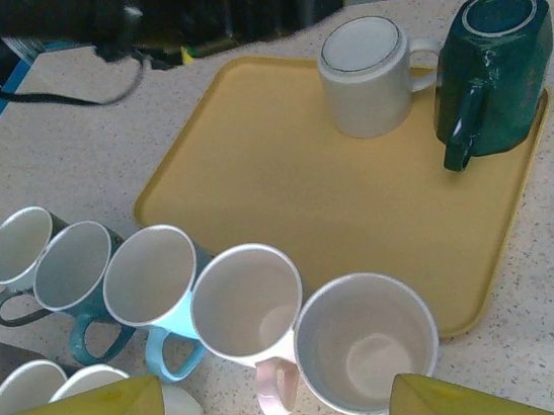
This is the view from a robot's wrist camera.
Distance from the jaw tips to the upright mugs at column 248, row 303 along the approach axis? 213 mm
Looking down from my wrist, is the upright mugs at column 248, row 303 off to my left? yes
